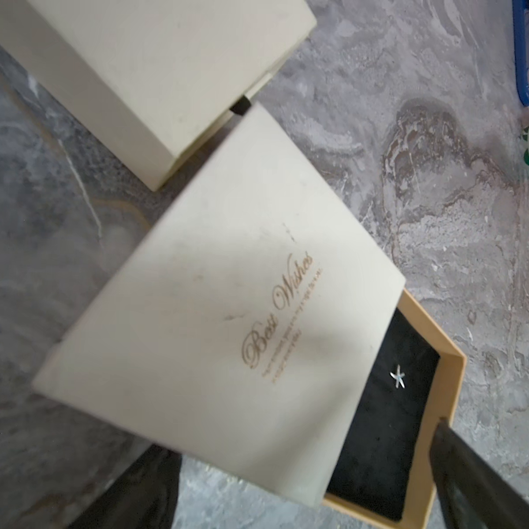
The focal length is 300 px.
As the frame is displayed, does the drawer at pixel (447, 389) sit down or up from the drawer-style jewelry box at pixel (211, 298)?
down

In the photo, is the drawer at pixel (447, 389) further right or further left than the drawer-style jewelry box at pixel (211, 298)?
right

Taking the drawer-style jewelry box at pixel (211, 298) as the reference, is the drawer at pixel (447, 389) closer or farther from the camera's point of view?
farther

